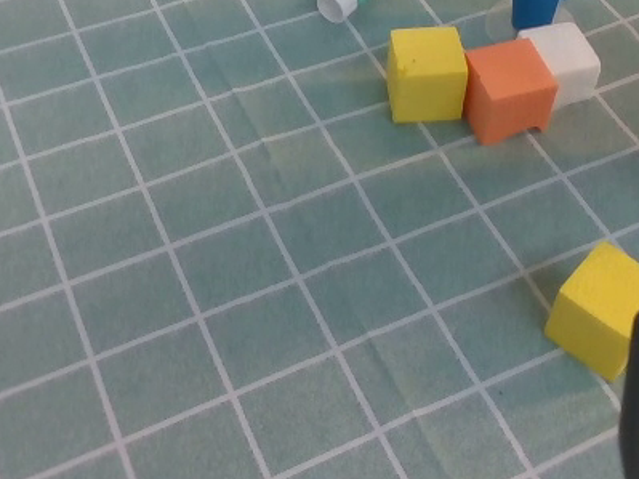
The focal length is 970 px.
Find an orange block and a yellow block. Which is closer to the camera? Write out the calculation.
Orange block: at (513, 88), depth ≈ 48.1 cm
Yellow block: at (598, 303), depth ≈ 40.6 cm
Compare the depths: 40.6 < 48.1
Closer to the camera: yellow block
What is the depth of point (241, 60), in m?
0.55
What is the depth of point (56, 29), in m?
0.57
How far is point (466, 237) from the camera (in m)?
0.47
